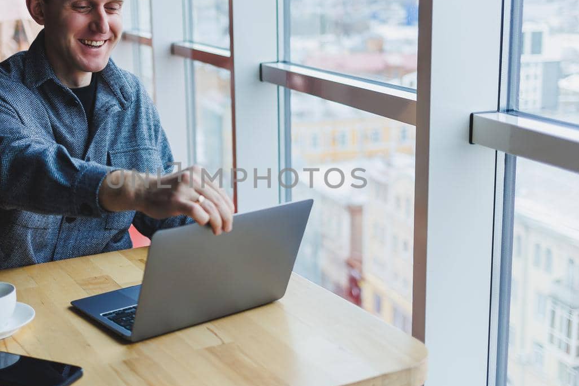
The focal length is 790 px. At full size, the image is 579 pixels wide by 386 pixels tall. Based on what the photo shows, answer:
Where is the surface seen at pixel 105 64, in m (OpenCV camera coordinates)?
(-0.41, -0.29, 1.75)

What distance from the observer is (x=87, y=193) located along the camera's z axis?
1278mm

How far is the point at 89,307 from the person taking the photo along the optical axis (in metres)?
1.31

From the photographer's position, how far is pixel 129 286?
1.43 meters

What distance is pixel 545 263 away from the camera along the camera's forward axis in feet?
5.24

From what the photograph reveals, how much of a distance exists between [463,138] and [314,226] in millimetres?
1037

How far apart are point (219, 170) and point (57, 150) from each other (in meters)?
0.75

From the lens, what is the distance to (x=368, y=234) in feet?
7.29

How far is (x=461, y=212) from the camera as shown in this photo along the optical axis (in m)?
1.67

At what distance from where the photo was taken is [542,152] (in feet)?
4.74

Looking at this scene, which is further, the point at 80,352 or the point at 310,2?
the point at 310,2

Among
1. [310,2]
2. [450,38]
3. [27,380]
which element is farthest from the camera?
[310,2]

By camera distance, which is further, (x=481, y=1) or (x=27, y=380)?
(x=481, y=1)

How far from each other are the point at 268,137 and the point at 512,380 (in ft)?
4.44

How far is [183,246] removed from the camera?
111 cm

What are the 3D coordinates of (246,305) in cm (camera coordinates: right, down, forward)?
(-7, 18, 131)

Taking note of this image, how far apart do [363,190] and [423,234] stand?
60cm

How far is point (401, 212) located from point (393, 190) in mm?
65

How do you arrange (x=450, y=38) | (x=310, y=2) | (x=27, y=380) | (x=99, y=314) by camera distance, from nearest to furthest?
(x=27, y=380) < (x=99, y=314) < (x=450, y=38) < (x=310, y=2)

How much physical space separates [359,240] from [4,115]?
3.69ft

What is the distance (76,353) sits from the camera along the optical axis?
1.16 metres

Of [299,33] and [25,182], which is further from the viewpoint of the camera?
[299,33]

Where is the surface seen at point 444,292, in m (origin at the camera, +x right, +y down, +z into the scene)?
(0.32, 0.21, 1.68)
